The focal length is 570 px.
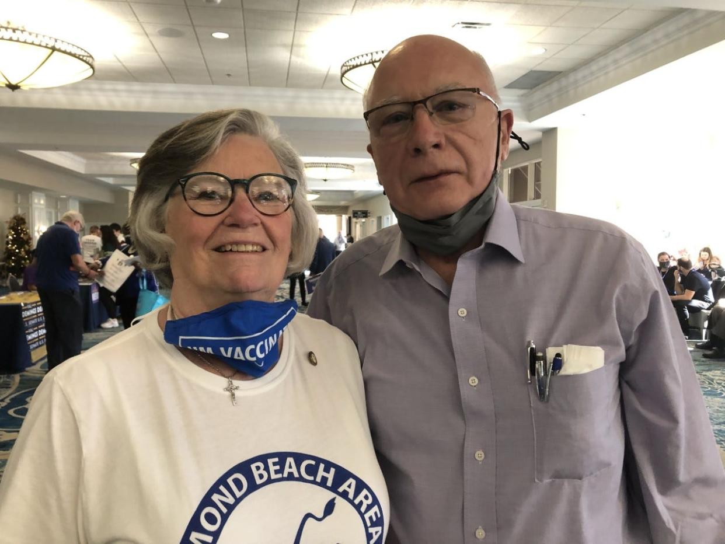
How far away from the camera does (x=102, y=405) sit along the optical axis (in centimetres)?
103

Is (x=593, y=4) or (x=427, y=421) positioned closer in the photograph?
(x=427, y=421)

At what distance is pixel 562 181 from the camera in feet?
33.6

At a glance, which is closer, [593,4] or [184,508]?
[184,508]

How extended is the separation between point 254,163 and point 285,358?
422mm

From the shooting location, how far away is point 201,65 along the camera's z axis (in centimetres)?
747

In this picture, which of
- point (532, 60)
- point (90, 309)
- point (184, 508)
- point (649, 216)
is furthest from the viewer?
point (649, 216)

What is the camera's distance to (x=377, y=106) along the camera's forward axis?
141cm

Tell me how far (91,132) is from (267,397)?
10.6 m

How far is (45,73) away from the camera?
6.08 meters

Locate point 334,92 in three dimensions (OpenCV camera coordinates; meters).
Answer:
(-0.43, -2.78, 8.88)

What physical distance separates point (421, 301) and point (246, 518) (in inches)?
24.5

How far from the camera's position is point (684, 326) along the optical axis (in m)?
8.00

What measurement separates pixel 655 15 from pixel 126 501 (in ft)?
22.7

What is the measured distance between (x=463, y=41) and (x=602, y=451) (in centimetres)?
606

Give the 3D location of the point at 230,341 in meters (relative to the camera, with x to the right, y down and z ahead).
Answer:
(-0.25, 0.13, 1.11)

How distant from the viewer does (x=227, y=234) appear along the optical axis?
1152 millimetres

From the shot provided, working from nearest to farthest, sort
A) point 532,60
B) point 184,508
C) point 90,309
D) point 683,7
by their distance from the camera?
1. point 184,508
2. point 683,7
3. point 532,60
4. point 90,309

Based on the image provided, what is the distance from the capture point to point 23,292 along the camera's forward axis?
7703mm

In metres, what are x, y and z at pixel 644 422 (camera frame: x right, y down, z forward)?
(0.65, 0.35, 1.33)

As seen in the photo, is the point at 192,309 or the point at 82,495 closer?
the point at 82,495

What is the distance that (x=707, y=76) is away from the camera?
711cm

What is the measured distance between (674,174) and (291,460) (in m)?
12.4
